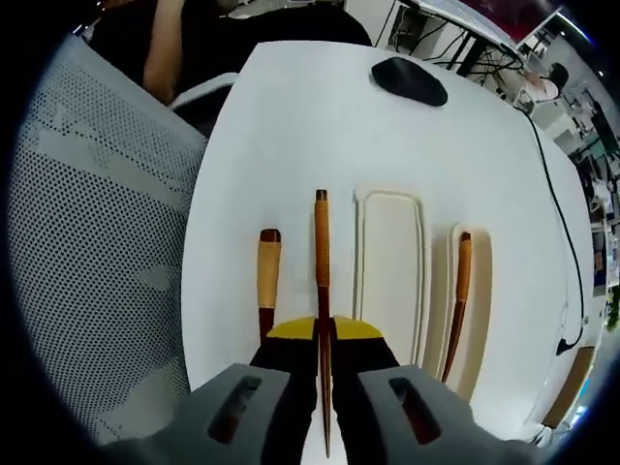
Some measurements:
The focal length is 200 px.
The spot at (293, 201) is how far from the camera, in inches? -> 6.1 inches
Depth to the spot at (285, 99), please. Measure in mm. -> 182 millimetres
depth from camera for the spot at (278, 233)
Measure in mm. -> 144 millimetres
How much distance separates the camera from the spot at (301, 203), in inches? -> 6.1 inches
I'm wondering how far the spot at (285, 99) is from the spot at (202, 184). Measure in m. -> 0.120 metres
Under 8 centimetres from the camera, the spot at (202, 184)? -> no
